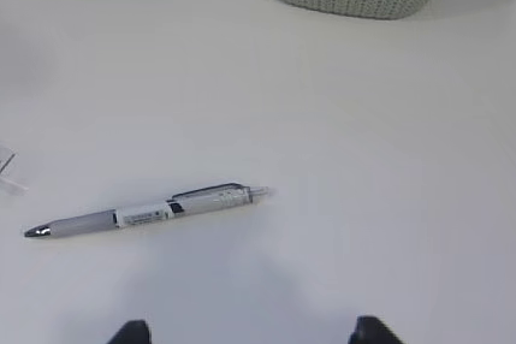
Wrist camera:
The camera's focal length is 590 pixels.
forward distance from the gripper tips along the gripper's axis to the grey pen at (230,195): 0.23 m.
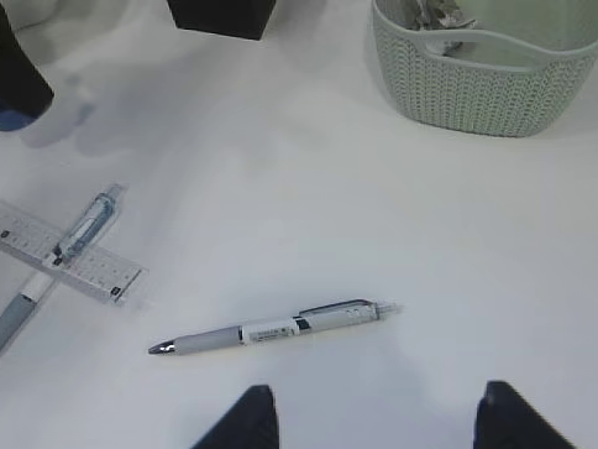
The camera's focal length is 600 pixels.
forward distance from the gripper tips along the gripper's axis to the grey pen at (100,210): 0.29 m.
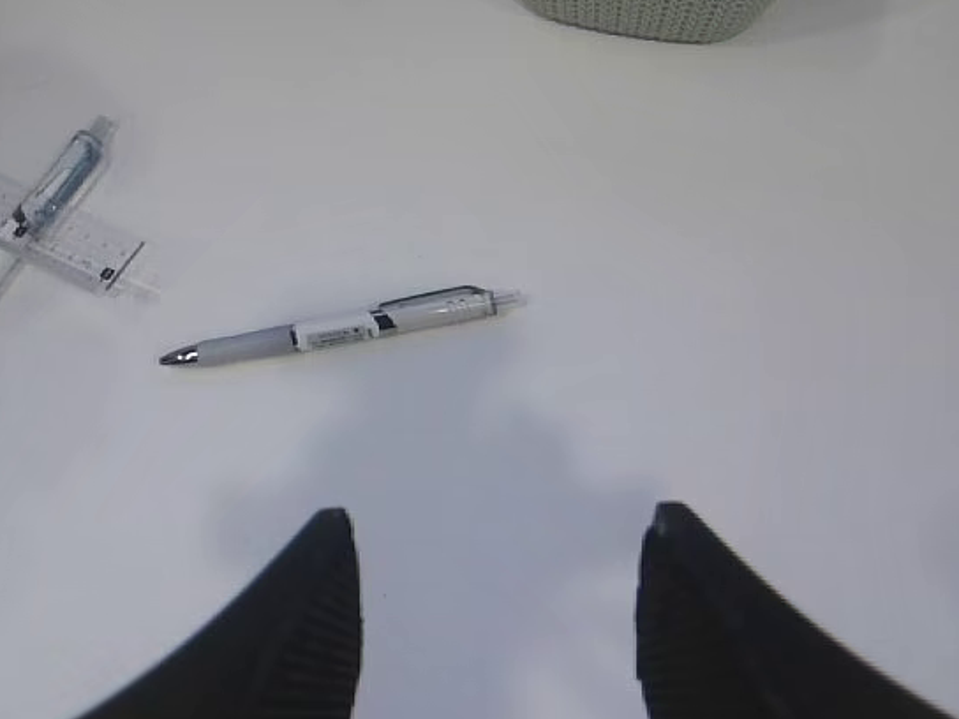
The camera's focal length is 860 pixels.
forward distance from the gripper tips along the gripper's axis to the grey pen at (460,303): 0.24 m.
